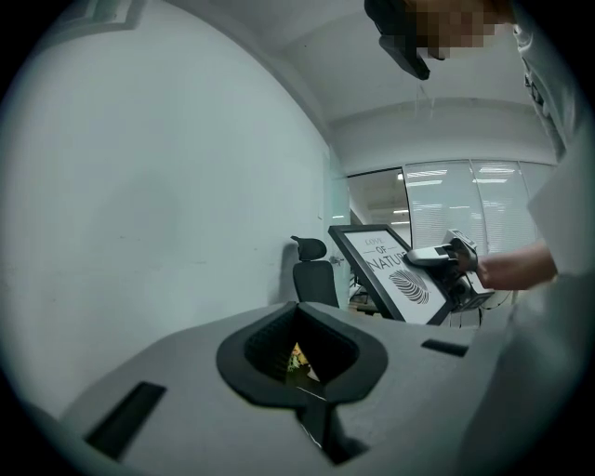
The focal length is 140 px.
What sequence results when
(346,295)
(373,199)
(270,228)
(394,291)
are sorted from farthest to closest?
(373,199) → (346,295) → (270,228) → (394,291)

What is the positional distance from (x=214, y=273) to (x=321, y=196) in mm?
1221

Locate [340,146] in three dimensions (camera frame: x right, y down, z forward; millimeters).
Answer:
(806, -1628, 2220)

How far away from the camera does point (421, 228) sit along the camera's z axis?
150.9 centimetres

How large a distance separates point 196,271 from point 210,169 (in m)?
0.414

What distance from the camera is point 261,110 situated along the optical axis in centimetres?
72.1

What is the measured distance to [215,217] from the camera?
0.524m

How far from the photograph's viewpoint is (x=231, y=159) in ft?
1.908

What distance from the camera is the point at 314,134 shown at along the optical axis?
4.529ft

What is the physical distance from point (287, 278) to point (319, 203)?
81.3cm

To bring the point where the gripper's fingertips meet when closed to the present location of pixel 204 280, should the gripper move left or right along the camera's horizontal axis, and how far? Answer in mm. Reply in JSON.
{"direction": "left", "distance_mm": 361}

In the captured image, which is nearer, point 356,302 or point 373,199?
point 356,302

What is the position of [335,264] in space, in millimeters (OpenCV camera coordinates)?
(388, 282, 1351)

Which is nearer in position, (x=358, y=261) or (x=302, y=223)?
(x=358, y=261)

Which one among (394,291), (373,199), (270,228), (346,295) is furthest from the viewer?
(373,199)

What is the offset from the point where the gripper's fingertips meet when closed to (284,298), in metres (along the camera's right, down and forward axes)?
(-0.087, 0.356, 0.756)

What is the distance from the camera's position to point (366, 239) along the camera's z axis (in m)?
0.214

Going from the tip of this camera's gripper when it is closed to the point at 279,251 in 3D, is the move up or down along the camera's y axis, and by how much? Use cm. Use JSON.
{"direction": "down", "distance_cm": 4.0}

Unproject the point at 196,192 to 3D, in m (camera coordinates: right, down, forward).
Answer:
(-0.380, -0.166, 0.458)

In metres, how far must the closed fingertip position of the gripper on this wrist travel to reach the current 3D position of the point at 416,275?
0.181

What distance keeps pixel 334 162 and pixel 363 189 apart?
140.9cm

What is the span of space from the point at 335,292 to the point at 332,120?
268.5 centimetres

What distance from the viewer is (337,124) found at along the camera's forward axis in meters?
2.245

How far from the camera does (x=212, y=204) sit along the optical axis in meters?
0.514

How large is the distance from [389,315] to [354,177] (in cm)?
242.3

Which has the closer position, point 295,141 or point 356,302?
point 295,141

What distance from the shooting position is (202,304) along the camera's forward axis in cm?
45.2
